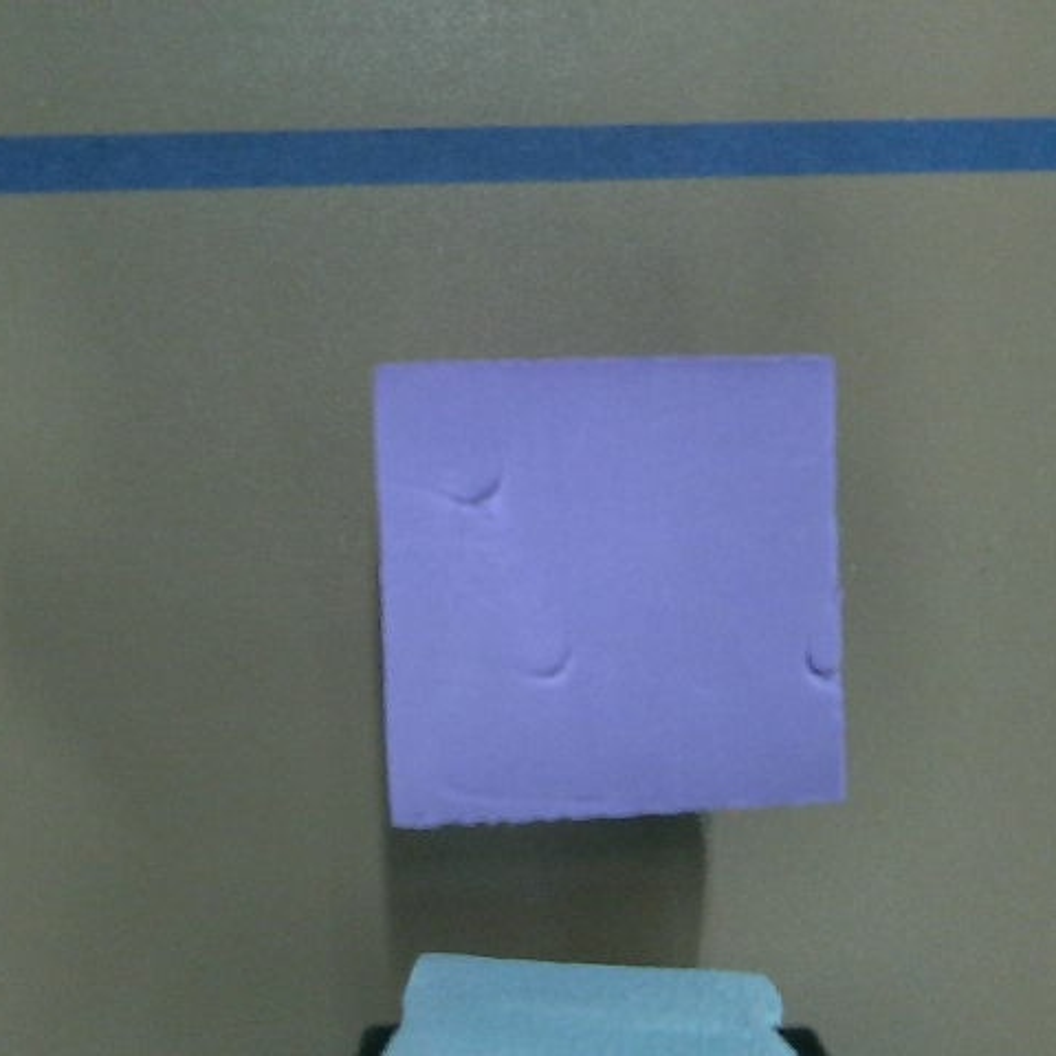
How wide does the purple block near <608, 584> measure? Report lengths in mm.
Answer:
About 61 mm across.
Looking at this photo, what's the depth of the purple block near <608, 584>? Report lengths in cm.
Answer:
It's roughly 13.4 cm from the lens.
